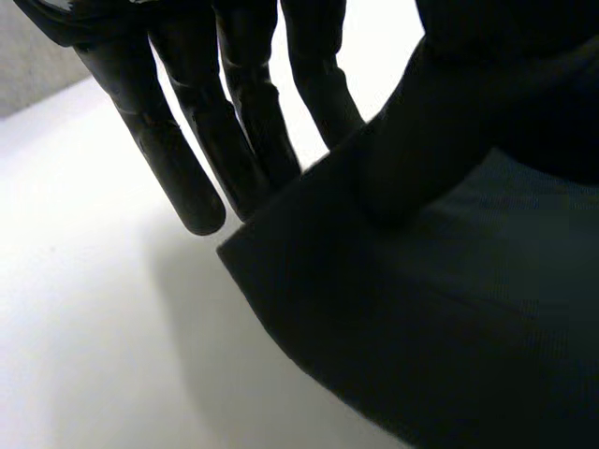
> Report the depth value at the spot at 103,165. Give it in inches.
Around 15 inches.
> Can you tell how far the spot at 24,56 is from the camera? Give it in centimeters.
Around 46 centimeters.
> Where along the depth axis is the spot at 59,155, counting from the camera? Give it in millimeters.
Around 396 millimeters.
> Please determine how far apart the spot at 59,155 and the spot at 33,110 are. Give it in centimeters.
Around 13 centimeters.
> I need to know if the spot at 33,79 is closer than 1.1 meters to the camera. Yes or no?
Yes.
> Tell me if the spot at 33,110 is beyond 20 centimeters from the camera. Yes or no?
Yes.
